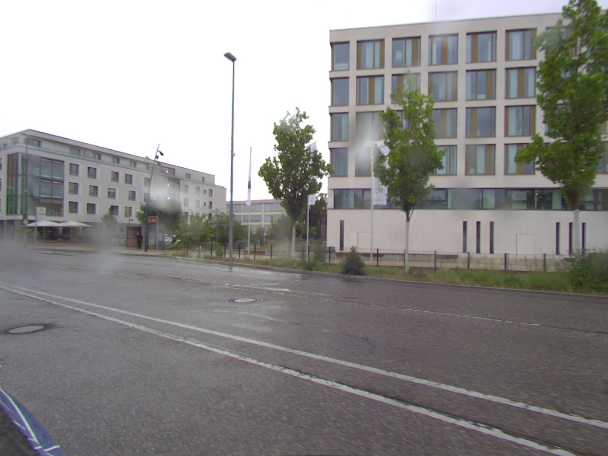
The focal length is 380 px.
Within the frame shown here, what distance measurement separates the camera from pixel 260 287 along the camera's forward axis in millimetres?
10686

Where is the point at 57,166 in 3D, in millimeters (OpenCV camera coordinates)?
(-39546, -9644, 62973)

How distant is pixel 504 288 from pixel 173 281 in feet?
32.2

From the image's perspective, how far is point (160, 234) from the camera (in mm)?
40021

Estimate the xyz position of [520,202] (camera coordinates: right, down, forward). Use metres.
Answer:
(19.15, -2.16, 32.65)

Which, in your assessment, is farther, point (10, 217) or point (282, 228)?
point (282, 228)

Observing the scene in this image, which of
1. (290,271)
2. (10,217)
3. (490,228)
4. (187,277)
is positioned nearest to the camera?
(187,277)

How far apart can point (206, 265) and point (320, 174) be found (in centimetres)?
717

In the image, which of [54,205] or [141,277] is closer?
[141,277]

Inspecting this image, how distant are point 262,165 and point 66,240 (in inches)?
2169

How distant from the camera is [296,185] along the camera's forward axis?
15.7 m

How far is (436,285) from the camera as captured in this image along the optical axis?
10.0 m

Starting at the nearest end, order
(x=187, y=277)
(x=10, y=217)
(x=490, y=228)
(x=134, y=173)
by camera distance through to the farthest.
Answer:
(x=187, y=277)
(x=490, y=228)
(x=10, y=217)
(x=134, y=173)

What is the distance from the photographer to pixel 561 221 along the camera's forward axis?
105ft

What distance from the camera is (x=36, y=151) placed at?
58.2 metres

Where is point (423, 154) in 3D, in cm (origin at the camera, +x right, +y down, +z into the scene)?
(384, -228, 1203)

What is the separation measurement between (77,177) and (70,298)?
210ft

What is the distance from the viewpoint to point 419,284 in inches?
414

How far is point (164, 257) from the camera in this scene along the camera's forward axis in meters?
24.0

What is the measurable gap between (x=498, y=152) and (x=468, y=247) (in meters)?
8.43

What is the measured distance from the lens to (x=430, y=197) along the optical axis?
1253cm

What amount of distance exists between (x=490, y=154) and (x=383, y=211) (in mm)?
10536
